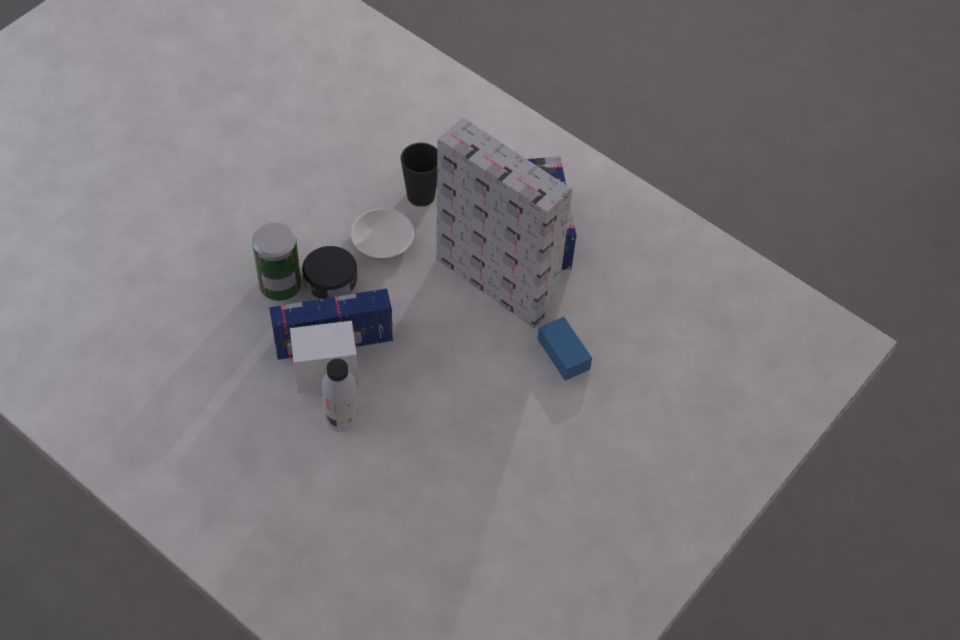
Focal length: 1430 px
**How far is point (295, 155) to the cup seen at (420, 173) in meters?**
0.26 metres

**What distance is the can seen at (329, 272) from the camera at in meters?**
2.21 metres

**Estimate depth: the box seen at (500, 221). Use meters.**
2.07 metres

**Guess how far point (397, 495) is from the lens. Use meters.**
2.04 metres

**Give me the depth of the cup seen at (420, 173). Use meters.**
2.25 metres

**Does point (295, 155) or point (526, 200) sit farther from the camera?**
point (295, 155)

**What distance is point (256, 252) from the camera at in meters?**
2.13 metres

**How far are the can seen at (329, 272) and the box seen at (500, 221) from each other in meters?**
0.31 metres

